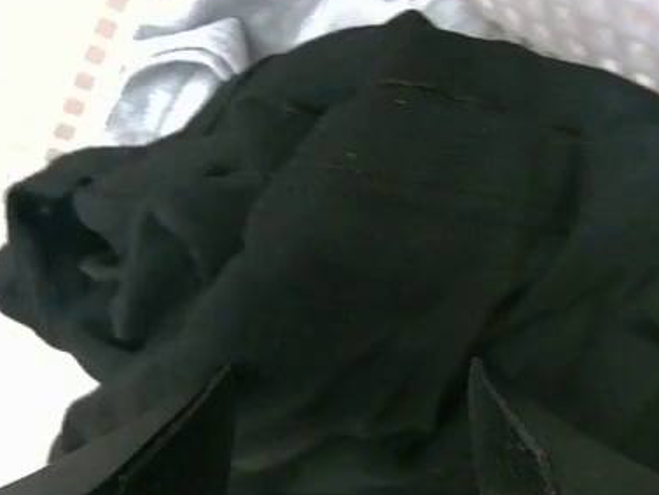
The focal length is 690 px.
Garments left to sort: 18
**Question:** From where the camera sits, does the crumpled black T-shirt at (511, 247) lie nearer than the spot at (222, 30)? Reply YES or NO.
**Answer:** YES

**Question:** Could you figure out which of point (159, 111) and point (252, 329) is farther away?
**Answer:** point (159, 111)

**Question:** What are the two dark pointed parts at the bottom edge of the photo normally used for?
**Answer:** Gripping and holding things

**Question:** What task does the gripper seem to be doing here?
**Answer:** It seems to be reaching down to pick up or handle a piece of clothing or cloth.

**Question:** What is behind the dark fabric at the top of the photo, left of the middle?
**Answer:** It is a crumpled piece of light grey or whitish fabric.

**Question:** What's the distance to point (462, 76) from the camera position, in centimetres?
**Answer:** around 15 centimetres

**Question:** Is it the case that point (472, 14) is closer to the camera than point (408, 382)? Reply YES or NO.
**Answer:** NO

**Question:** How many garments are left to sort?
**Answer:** 18 garments

